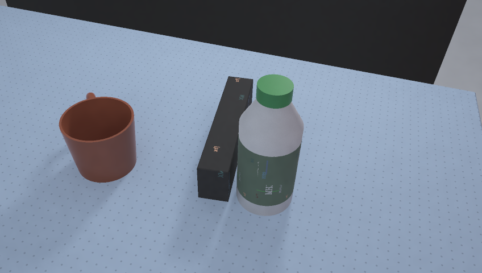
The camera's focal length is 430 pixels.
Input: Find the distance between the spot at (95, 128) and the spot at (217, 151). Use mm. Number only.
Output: 145
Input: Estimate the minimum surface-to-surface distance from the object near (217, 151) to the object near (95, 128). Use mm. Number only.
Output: 73
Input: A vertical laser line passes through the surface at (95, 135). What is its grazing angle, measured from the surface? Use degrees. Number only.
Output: 5
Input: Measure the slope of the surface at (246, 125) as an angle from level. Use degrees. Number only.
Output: 60
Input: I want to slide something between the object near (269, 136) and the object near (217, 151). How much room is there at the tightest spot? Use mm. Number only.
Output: 5
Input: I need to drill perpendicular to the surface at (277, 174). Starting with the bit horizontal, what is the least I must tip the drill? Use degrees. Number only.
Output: 0
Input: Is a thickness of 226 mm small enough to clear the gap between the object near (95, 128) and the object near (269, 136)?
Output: no
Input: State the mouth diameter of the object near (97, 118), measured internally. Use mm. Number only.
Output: 67
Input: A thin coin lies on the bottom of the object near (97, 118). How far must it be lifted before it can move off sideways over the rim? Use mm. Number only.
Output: 53
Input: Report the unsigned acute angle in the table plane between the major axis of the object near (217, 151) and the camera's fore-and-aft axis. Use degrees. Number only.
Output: 8
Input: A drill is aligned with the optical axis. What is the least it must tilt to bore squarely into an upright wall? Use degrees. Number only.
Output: 41
